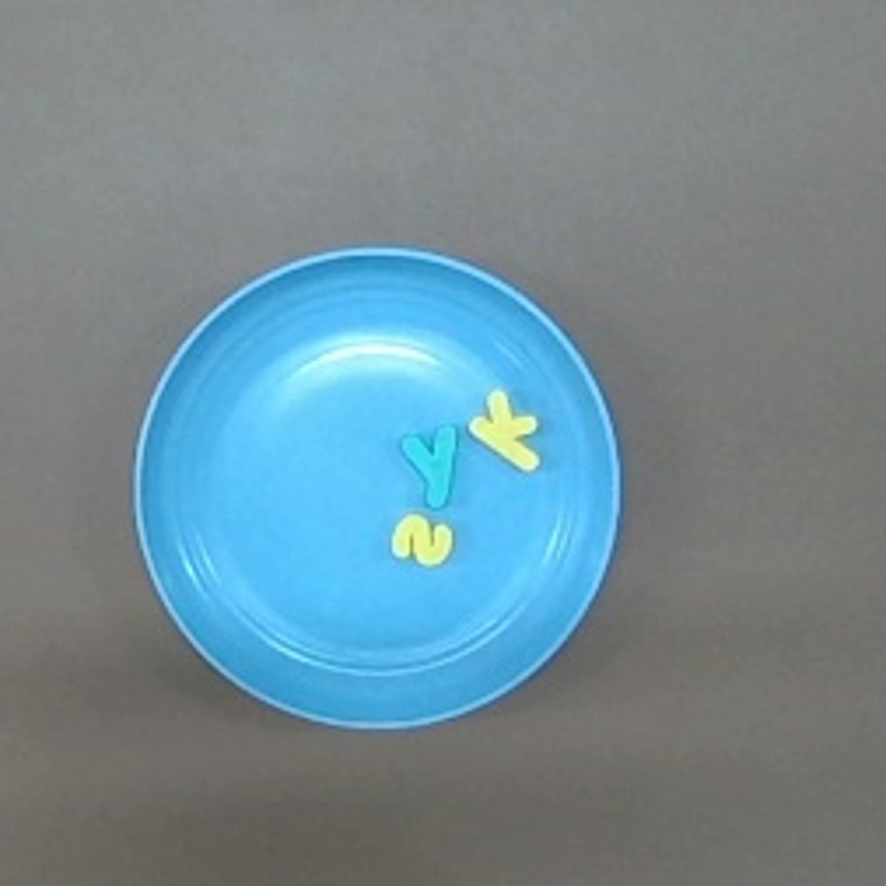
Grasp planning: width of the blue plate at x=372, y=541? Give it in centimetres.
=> 19.6 cm.
